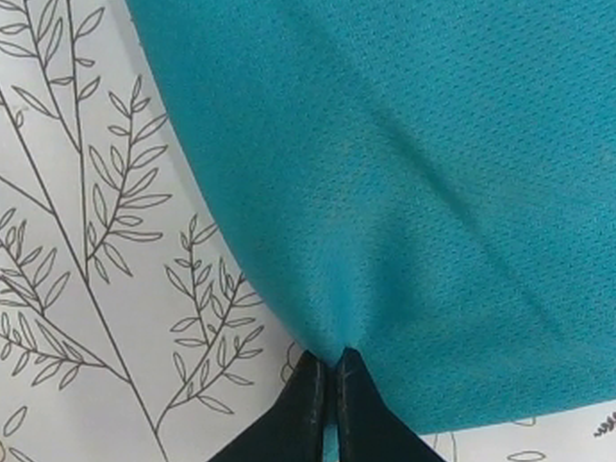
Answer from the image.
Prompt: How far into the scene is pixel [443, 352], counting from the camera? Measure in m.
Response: 0.148 metres

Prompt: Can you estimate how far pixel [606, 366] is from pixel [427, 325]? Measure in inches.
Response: 1.6 inches

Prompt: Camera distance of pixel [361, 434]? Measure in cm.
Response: 9.5 centimetres

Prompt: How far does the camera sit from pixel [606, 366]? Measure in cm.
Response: 15.0 centimetres

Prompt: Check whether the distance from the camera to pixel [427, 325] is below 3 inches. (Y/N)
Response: N

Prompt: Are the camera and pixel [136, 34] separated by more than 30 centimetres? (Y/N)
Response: N

